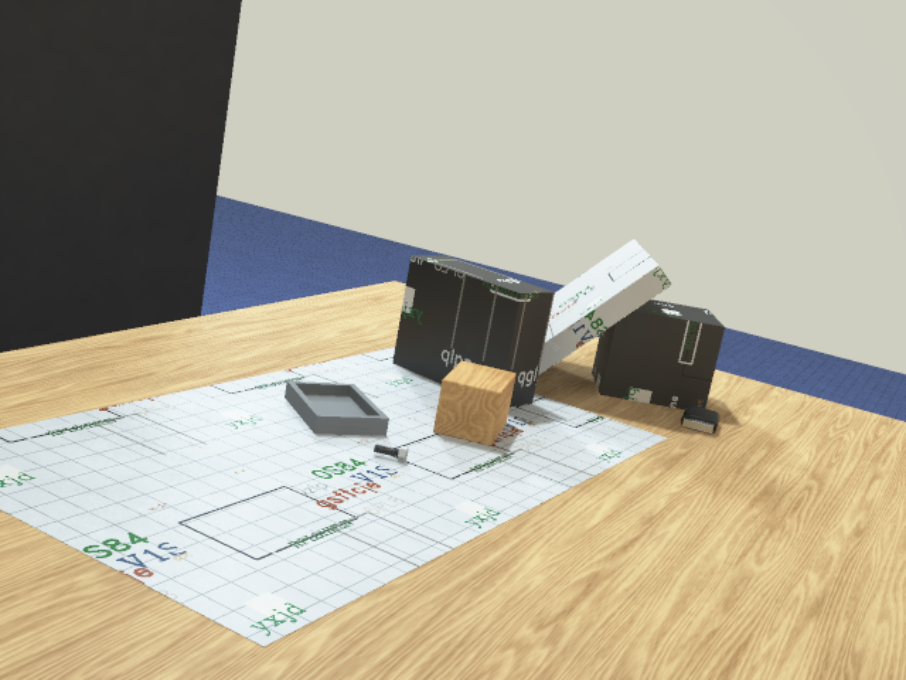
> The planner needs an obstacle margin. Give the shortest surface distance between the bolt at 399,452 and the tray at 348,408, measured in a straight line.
3.4 centimetres
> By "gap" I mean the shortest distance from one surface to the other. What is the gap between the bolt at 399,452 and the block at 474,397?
6.8 centimetres
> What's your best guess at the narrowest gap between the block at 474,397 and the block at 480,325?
3.2 centimetres
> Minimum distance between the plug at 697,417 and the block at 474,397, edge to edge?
16.8 centimetres
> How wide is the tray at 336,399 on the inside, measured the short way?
4.4 centimetres
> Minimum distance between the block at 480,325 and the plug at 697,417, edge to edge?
12.8 centimetres
